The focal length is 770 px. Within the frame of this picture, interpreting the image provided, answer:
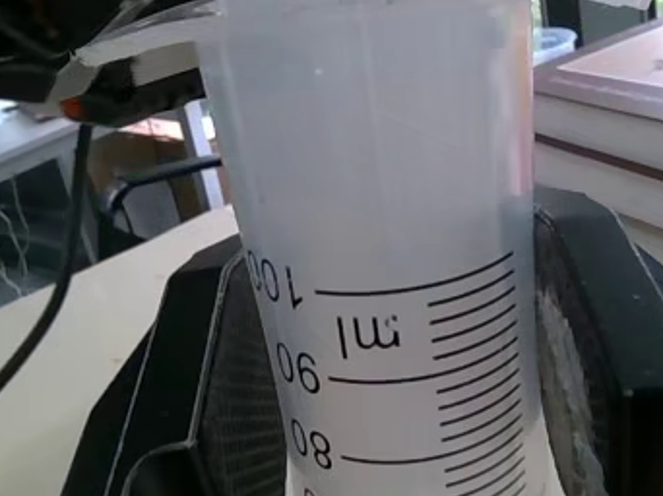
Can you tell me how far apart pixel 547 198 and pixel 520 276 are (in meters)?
0.010

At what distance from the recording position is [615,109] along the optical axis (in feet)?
1.324

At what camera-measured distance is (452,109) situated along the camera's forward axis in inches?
2.86

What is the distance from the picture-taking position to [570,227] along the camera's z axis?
0.081 m

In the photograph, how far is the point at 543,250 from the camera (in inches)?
3.32

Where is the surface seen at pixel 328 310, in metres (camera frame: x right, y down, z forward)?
(0.000, 0.007, 0.081)

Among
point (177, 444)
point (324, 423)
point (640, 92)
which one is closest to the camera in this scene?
point (177, 444)

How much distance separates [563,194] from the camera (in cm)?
8.7

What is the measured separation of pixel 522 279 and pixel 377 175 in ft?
0.073

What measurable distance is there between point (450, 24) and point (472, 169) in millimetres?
14

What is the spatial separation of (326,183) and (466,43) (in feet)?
0.062

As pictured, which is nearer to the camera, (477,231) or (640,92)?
(477,231)

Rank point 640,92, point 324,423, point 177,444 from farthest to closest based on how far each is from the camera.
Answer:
point 640,92 > point 324,423 > point 177,444

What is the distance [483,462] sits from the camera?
0.088m

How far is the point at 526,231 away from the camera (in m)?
0.083

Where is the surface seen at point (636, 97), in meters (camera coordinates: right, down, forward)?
(0.160, -0.079, 0.395)

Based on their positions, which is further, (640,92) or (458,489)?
(640,92)

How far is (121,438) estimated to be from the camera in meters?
0.065

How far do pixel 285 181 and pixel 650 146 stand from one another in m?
0.362

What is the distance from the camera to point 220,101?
7.8cm

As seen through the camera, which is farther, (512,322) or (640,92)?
(640,92)

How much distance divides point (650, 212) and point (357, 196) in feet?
1.261

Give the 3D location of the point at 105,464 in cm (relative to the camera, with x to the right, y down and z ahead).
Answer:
(-1.9, 1.8, 6.4)
